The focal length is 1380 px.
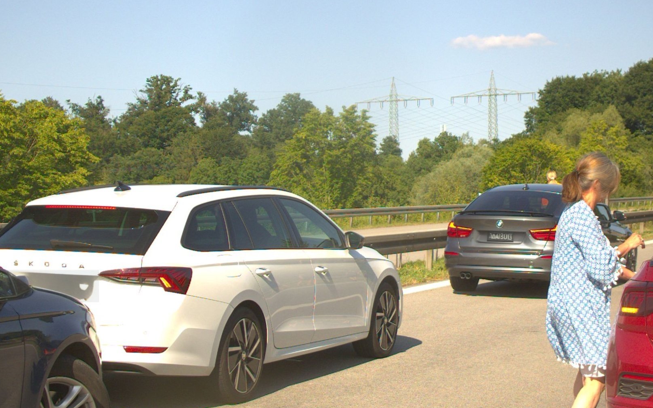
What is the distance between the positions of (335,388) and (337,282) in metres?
0.80

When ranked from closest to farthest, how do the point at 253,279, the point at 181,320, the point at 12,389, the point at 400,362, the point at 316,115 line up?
1. the point at 12,389
2. the point at 181,320
3. the point at 253,279
4. the point at 400,362
5. the point at 316,115

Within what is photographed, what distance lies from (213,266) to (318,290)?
1.44m

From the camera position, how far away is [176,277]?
28.6 ft

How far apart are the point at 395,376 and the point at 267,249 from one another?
1.69 m

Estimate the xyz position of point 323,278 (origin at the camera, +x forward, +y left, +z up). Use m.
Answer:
(10.27, 0.02, -0.55)

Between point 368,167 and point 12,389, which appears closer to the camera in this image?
point 12,389

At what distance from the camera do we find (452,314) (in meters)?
15.7

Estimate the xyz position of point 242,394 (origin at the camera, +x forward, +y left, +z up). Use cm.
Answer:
(909, 55, -125)

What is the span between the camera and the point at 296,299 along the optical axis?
389 inches

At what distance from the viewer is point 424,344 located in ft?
42.4

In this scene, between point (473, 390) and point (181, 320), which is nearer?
point (181, 320)

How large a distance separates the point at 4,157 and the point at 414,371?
37.7 m

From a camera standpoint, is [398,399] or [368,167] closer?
[398,399]

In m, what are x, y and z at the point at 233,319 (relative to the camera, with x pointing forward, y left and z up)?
(8.99, 0.60, -0.75)

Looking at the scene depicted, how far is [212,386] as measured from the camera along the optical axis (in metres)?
8.98

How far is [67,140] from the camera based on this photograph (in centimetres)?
4741

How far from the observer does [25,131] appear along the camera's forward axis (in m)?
46.9

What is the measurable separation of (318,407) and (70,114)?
40.3m

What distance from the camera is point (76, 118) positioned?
4844 centimetres

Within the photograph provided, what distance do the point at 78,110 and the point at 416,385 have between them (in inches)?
1607

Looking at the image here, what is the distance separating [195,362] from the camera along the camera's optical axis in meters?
8.68

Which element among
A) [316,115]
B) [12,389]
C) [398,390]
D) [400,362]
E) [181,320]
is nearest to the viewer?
[12,389]
